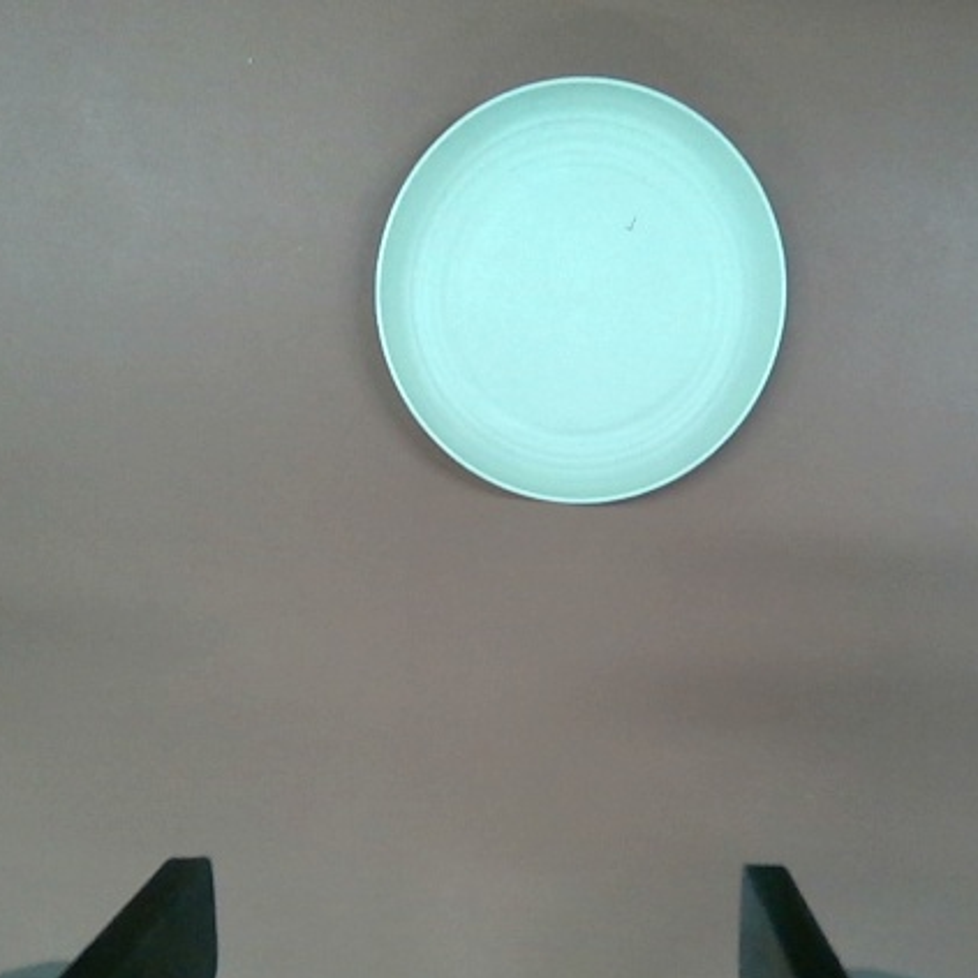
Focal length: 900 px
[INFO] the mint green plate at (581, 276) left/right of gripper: Right
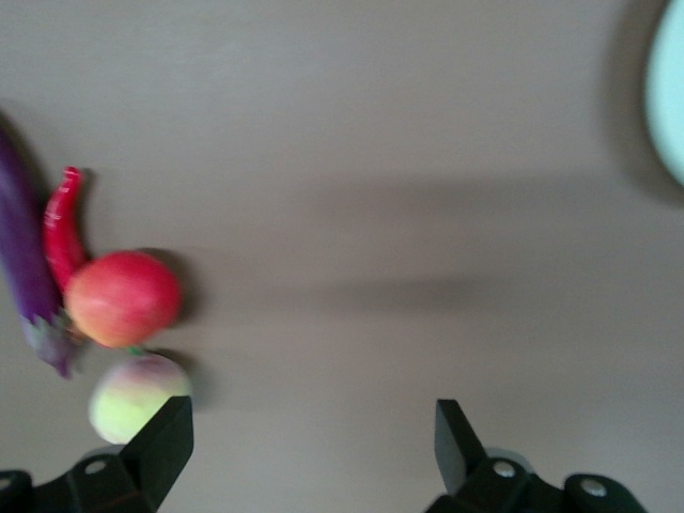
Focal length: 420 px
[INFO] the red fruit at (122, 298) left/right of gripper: Left
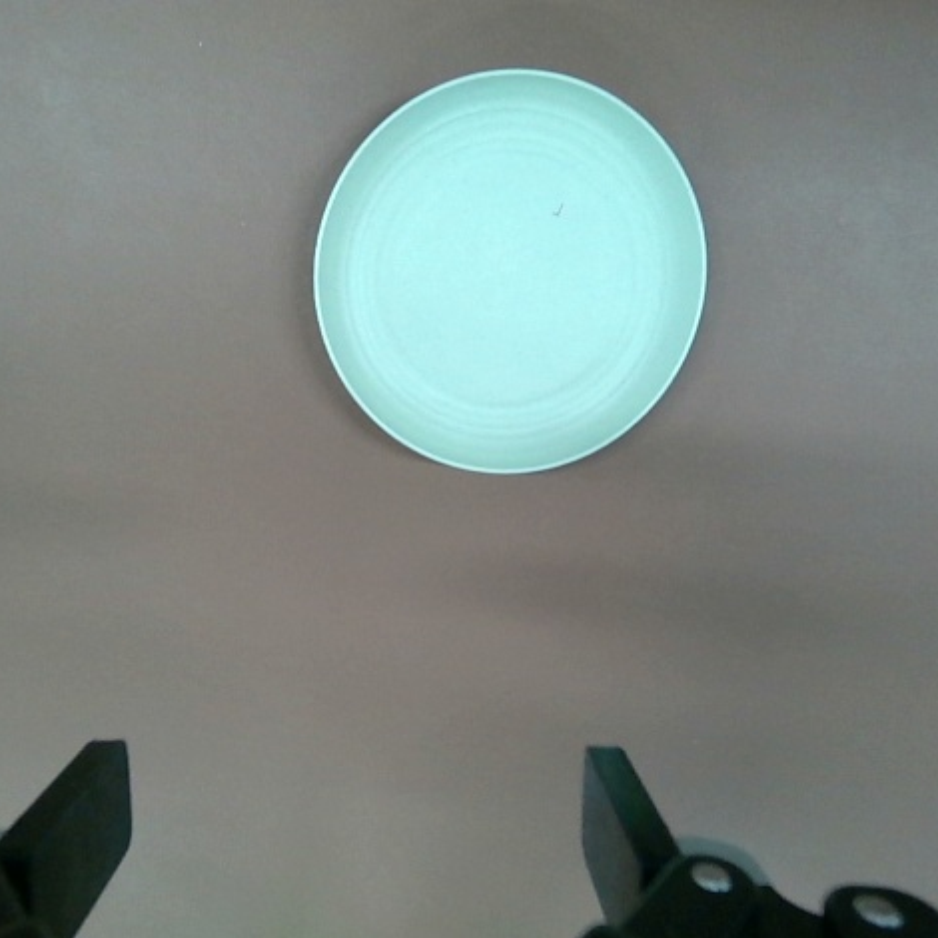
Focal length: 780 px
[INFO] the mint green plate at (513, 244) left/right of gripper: Right
